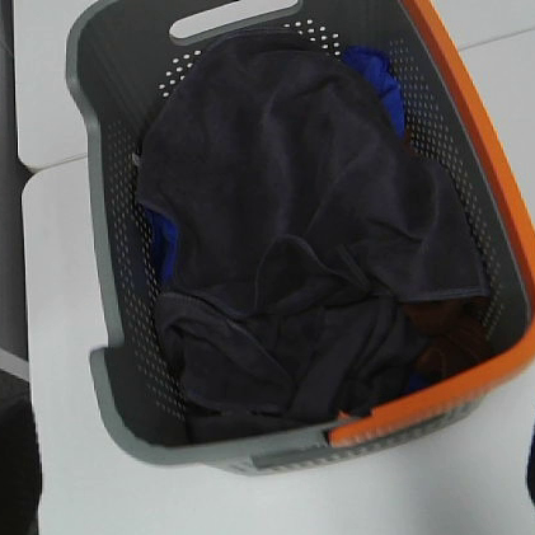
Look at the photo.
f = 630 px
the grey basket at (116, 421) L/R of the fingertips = left
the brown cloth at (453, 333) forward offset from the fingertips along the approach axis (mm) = 313
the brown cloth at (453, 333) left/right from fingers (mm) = right: 128
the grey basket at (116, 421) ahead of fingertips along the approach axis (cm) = 19.4
